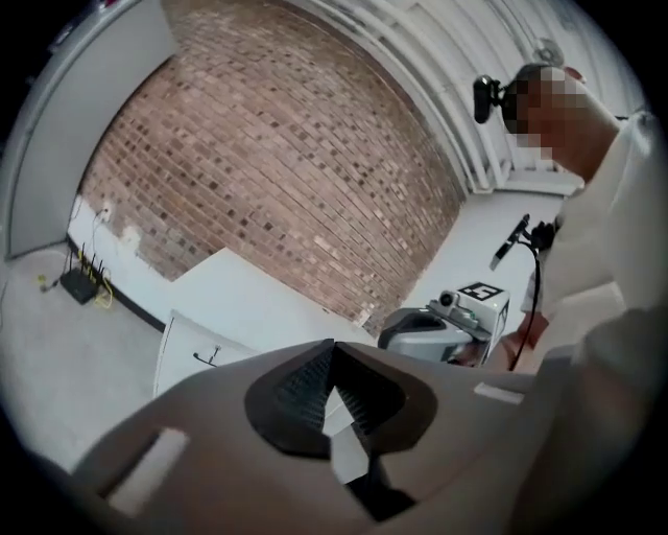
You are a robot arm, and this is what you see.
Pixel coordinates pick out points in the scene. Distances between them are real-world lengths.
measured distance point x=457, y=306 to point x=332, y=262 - 34.6 inches
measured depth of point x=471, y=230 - 49.0 inches
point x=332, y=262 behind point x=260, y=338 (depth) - 25.0 inches
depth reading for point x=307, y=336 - 23.3 inches
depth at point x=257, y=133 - 25.7 inches
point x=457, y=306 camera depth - 7.0 inches
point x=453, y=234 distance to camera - 54.7 inches
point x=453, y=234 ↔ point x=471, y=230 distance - 7.3 inches
